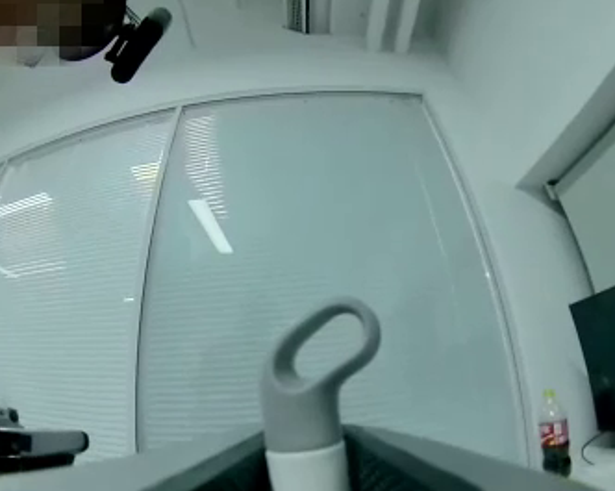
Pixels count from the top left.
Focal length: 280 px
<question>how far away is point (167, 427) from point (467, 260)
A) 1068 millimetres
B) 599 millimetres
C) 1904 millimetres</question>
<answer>A</answer>
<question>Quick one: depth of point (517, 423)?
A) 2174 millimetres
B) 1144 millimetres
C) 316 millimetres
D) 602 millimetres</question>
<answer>D</answer>
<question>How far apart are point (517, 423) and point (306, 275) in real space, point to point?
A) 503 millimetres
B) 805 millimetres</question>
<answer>B</answer>
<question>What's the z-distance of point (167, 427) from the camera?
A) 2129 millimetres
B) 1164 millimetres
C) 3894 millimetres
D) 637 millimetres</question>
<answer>D</answer>
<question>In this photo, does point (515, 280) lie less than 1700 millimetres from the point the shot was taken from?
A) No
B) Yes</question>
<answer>B</answer>
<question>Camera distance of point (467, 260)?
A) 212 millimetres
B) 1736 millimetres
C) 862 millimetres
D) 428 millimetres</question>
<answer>C</answer>
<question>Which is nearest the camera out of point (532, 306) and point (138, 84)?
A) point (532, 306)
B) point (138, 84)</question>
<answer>A</answer>
